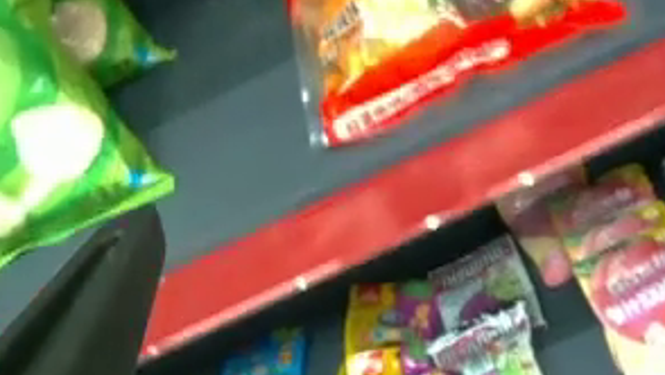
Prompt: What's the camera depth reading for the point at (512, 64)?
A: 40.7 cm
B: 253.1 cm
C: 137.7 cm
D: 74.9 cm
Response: A

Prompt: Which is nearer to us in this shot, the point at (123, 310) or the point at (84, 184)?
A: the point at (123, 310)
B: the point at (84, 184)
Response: A

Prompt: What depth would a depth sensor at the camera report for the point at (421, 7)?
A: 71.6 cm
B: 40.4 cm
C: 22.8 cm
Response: B

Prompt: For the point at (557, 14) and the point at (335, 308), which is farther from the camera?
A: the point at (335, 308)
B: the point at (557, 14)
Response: A

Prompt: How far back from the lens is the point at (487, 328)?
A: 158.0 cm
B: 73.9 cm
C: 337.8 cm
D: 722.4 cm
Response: B

